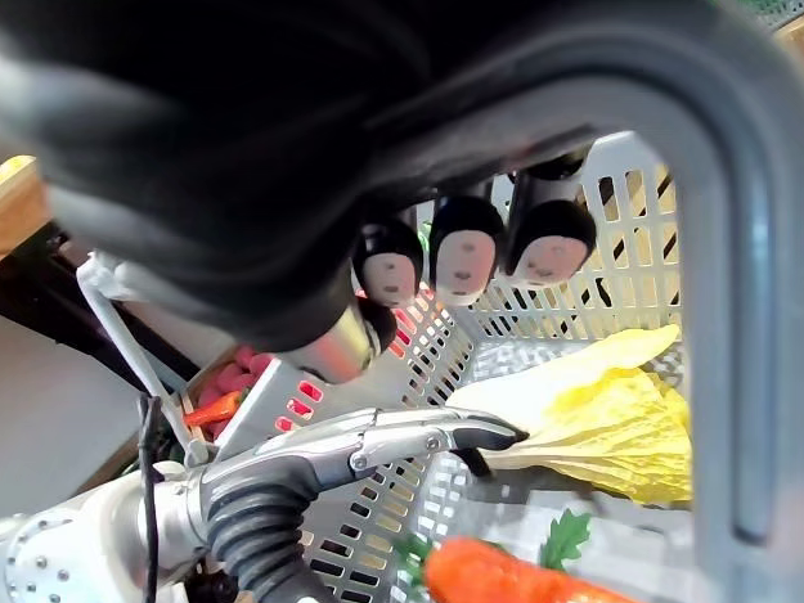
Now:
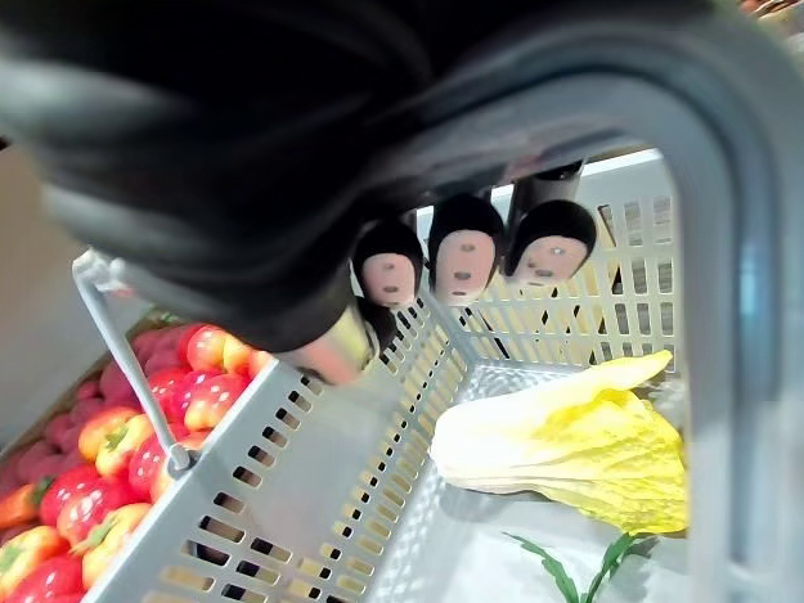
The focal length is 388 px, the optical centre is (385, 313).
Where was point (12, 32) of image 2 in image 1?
on the gripper
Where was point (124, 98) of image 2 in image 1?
on the gripper
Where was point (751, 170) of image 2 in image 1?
on the gripper
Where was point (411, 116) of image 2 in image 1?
on the gripper
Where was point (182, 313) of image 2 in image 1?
on the gripper
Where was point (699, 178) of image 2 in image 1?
on the gripper
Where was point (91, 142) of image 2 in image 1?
on the gripper
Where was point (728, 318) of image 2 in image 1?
on the gripper
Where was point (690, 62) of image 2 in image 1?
on the gripper
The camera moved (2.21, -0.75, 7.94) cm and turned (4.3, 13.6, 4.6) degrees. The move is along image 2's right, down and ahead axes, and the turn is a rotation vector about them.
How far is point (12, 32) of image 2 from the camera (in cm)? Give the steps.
In image 1: it moves with the camera, so can't triangulate
Depth by eye: about 3.8 cm
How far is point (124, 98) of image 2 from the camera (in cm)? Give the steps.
In image 1: it moves with the camera, so can't triangulate
Depth by eye: about 4.2 cm
